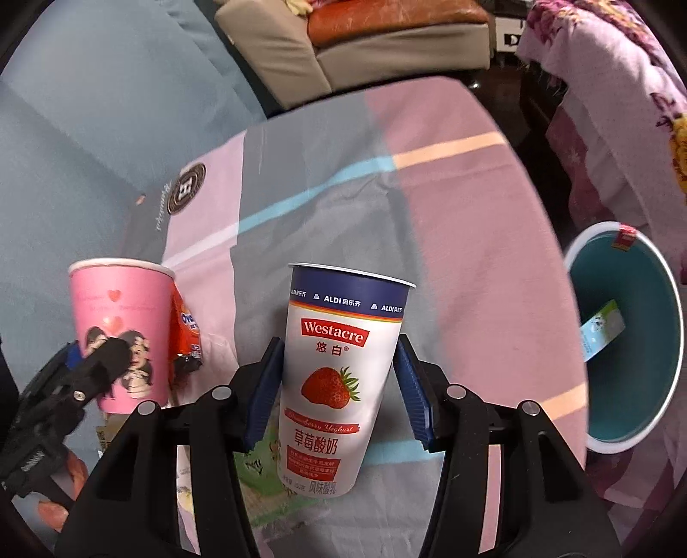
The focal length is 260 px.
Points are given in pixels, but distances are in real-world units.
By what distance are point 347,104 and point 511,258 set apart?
0.752ft

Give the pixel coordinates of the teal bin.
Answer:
(670, 309)

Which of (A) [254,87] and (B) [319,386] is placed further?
(A) [254,87]

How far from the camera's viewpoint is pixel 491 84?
0.790 metres

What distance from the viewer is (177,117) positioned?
48.0 centimetres

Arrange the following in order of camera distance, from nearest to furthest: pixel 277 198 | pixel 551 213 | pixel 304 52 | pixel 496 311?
pixel 496 311 → pixel 277 198 → pixel 551 213 → pixel 304 52

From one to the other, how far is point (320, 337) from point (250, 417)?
0.039 m

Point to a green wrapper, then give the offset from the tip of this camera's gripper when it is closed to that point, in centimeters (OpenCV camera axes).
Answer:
(262, 468), offset (-4.4, 7.1, -1.5)

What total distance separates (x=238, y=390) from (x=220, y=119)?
0.819 meters

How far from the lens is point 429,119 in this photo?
0.204m

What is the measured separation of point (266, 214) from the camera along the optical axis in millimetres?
230

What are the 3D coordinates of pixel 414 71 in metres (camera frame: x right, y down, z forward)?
(0.277, -0.756, 0.721)

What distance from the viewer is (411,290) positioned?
16.5 cm

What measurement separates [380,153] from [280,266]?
12.8 centimetres

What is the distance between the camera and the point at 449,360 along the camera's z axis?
143 millimetres

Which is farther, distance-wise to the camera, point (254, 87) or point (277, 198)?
point (254, 87)

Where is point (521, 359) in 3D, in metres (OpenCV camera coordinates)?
(0.111, 0.051, 0.127)

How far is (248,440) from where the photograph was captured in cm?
6.2

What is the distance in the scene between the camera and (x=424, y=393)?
0.078 metres
